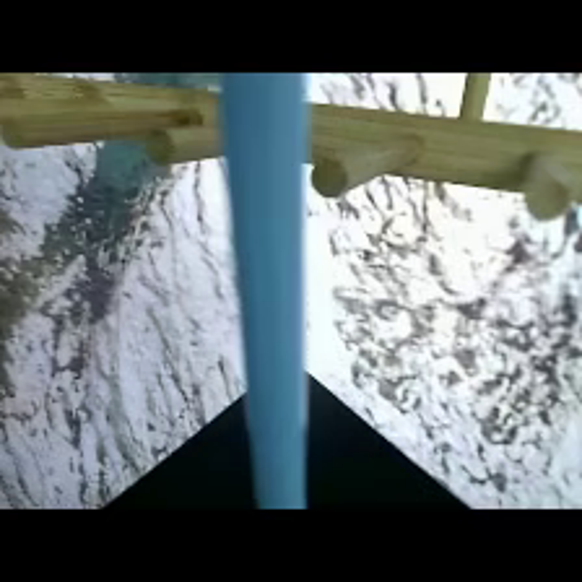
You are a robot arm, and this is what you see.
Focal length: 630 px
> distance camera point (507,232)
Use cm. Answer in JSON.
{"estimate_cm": 19.2}
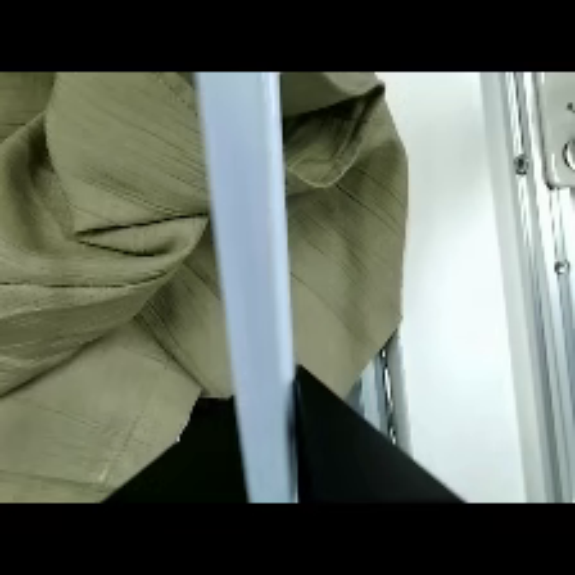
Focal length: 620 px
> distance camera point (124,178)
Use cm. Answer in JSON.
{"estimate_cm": 20.8}
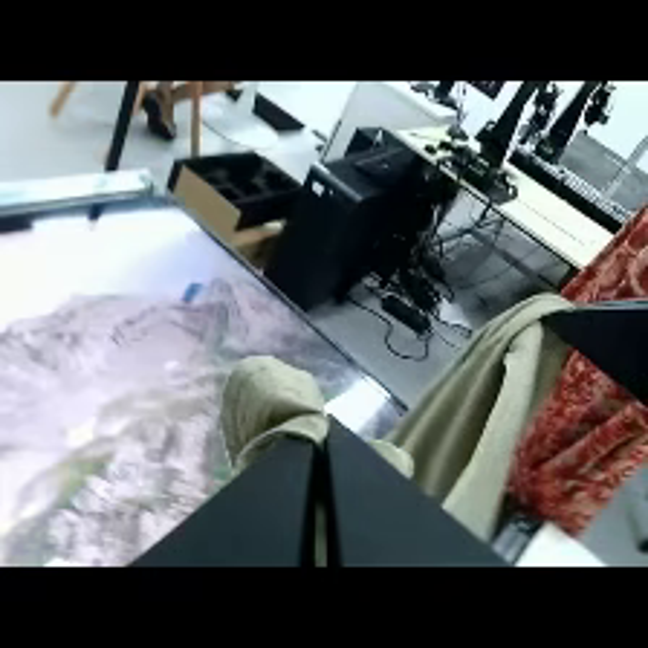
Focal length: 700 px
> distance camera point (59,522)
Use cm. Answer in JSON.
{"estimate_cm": 75.8}
